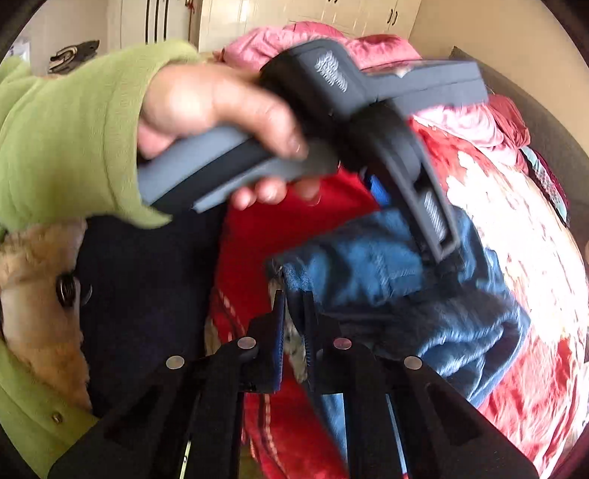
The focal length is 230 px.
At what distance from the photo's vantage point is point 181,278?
0.595 feet

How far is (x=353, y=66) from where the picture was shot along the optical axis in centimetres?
6.8

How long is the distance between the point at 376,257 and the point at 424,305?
0.044 meters

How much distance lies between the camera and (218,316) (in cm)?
18.3

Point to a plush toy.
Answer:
[36, 294]

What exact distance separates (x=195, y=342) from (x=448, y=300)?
7.72 inches

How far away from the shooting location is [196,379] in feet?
0.199

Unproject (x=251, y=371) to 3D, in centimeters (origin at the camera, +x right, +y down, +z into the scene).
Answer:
(-1.4, 4.4, 6.8)

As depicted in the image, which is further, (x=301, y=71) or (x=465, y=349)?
(x=465, y=349)

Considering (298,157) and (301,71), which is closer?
(301,71)

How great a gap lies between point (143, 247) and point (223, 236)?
78mm

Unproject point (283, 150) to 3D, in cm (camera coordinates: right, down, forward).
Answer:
(-0.5, -4.2, 10.3)

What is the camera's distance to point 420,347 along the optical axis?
97 mm

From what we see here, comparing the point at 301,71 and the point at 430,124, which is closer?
the point at 301,71

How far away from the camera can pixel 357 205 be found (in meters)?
0.212

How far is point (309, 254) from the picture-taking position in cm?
14.4

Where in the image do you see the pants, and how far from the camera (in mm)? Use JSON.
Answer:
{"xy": [389, 265], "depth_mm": 137}

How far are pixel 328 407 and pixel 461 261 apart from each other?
137 mm

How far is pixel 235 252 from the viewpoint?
19.4cm
